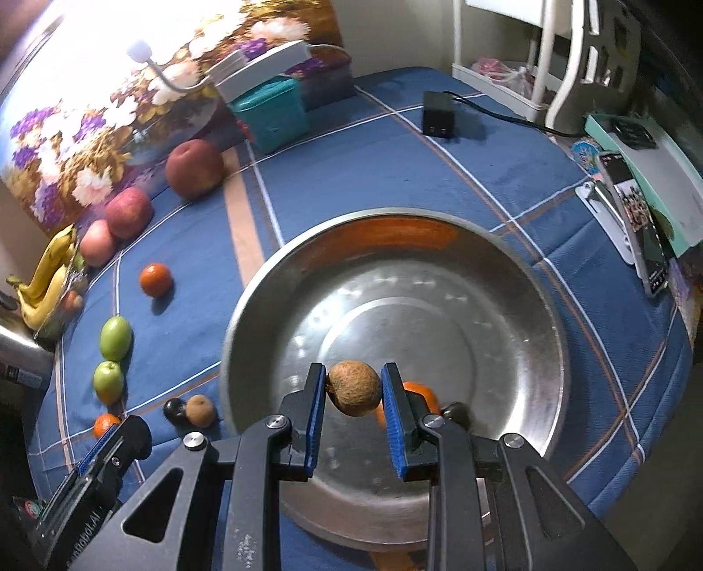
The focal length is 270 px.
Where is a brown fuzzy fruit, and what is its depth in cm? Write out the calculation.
Position in the image: (352, 385)
Opposite edges: (330, 399), (377, 375)
Apparent span = √((377 − 330)² + (399 − 375)²) = 53 px
Real span ≈ 2.2 cm
Depth = focal length × real span ÷ apparent span = 270 × 2.2 ÷ 53 = 11.2 cm
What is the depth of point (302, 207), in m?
0.24
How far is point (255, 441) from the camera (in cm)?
6.8
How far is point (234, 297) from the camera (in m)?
0.22
